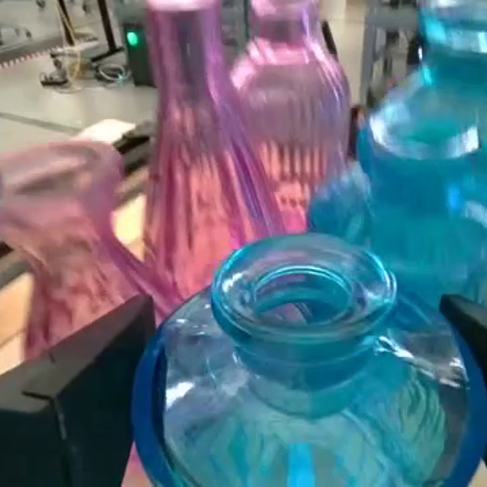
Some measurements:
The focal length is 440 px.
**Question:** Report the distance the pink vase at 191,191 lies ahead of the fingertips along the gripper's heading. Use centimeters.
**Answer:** It's 5.4 centimeters.

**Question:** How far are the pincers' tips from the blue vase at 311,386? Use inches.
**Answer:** I estimate 1.3 inches.

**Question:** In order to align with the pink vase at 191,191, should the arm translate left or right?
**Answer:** The answer is left.

